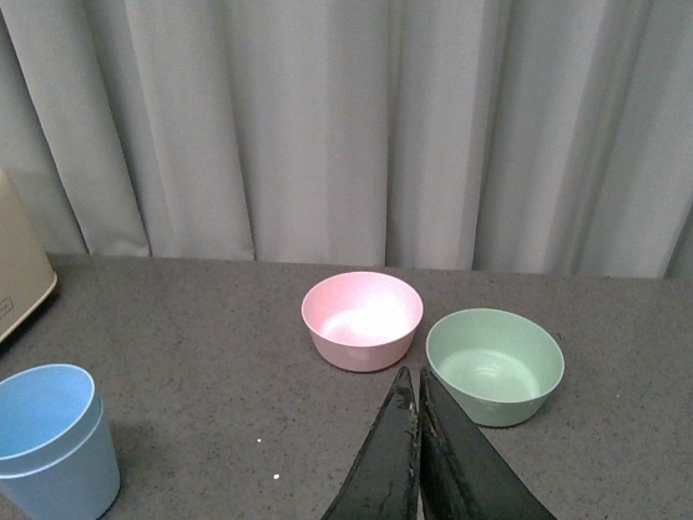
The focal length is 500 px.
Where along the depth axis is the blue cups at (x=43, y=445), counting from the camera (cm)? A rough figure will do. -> Roughly 29 cm
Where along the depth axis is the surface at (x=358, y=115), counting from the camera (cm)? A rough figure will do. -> Roughly 53 cm
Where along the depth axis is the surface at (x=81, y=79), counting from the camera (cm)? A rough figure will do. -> Roughly 53 cm
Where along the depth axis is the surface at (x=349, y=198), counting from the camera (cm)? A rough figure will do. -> Roughly 58 cm
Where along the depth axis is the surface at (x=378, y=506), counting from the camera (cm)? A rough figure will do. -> Roughly 6 cm
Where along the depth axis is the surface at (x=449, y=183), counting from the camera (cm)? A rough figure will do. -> Roughly 57 cm
